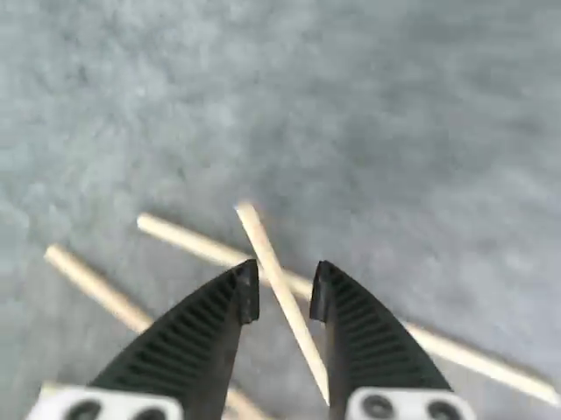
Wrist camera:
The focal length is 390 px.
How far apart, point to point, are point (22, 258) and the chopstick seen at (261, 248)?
8.7 cm
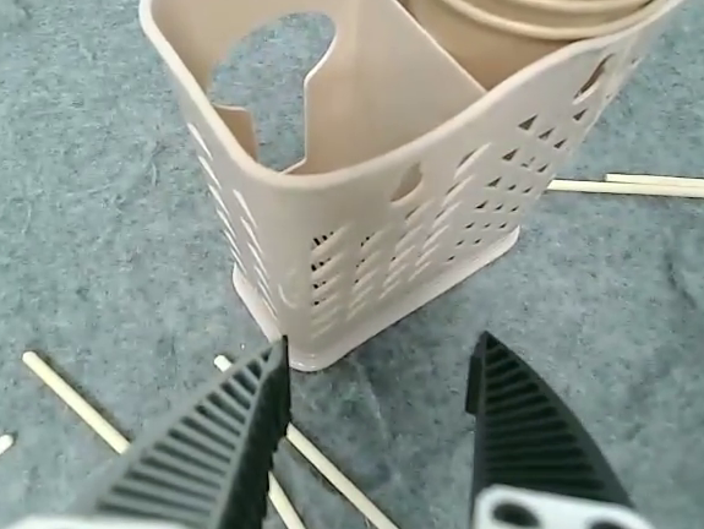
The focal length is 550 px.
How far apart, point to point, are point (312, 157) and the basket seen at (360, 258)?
8.5 cm
